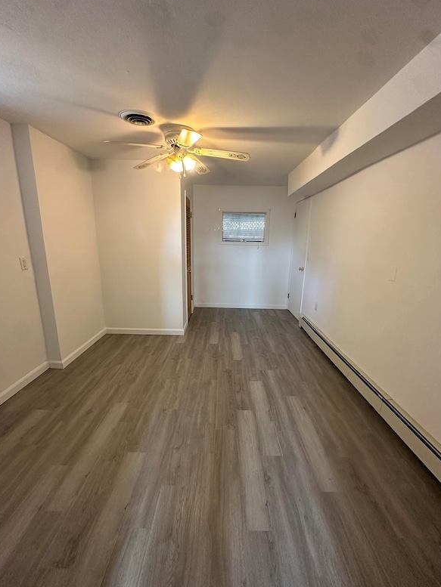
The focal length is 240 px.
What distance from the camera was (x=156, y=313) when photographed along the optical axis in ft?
11.4

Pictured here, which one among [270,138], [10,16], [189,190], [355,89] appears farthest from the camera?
[189,190]

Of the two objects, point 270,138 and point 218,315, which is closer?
point 270,138

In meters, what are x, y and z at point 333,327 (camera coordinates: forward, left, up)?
(2.84, -1.37, -0.42)

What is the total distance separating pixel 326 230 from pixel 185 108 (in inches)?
86.1

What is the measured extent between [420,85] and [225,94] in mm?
1098

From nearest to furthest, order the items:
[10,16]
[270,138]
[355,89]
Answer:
[10,16]
[355,89]
[270,138]

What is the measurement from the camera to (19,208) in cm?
219

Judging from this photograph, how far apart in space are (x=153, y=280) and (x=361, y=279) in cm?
255

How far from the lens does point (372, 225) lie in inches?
83.9

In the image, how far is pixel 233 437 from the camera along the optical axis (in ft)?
5.67

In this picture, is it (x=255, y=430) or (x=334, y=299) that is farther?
(x=334, y=299)

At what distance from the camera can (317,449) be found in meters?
1.64

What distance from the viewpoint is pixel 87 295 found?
3.07m

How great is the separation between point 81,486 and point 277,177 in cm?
418

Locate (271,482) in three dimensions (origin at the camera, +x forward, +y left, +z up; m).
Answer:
(1.40, -0.31, -1.15)

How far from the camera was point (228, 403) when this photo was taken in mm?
2094

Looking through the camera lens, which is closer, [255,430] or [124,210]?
[255,430]

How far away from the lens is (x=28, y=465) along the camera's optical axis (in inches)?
58.7

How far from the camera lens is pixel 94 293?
3229 mm

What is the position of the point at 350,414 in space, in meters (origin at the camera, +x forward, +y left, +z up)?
(1.98, -1.11, -1.04)

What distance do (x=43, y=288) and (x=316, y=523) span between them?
2900mm

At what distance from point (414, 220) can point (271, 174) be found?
232 centimetres
